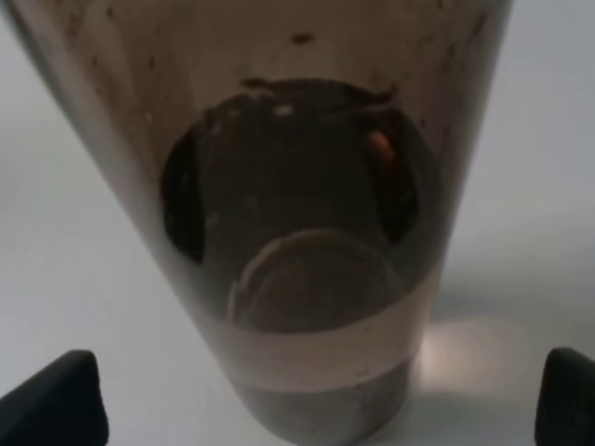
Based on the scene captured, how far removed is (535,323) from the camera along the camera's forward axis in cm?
19.7

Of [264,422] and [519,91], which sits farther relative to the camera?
[519,91]

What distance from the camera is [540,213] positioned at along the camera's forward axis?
8.76 inches

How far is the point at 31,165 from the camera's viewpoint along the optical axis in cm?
26.0

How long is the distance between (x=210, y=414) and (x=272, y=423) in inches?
0.97

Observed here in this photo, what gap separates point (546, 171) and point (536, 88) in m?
0.050

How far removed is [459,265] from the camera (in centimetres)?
21.2

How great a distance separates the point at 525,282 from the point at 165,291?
0.135m

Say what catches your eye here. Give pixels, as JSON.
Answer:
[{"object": "bottle", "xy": [297, 215]}]

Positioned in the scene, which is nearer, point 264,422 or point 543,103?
point 264,422

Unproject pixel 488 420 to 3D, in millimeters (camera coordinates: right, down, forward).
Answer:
(62, 62, 180)

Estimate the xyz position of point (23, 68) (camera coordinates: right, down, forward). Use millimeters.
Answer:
(-144, -84, 301)

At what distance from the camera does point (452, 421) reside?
0.181 m

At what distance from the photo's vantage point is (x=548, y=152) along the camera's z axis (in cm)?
24.0

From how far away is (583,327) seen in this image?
19.5 centimetres

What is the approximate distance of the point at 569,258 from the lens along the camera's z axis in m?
0.210

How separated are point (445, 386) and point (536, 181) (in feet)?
0.319
